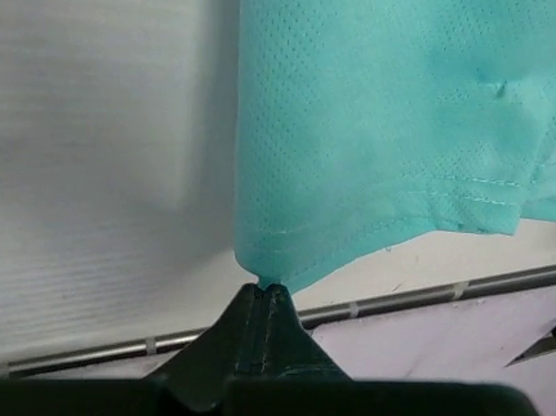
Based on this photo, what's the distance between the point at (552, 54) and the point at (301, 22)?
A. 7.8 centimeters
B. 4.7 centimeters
A
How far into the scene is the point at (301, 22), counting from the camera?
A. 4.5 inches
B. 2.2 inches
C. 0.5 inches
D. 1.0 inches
A
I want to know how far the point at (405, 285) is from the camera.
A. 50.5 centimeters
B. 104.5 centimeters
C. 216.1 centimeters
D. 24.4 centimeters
D
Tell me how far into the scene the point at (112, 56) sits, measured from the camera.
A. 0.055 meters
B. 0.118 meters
B
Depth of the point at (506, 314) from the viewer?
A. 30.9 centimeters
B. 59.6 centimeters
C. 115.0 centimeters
A
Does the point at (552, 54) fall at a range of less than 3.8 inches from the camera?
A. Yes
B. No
B
